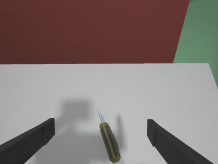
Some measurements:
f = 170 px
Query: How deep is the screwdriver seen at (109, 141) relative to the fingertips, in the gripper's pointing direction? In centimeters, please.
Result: 11.9
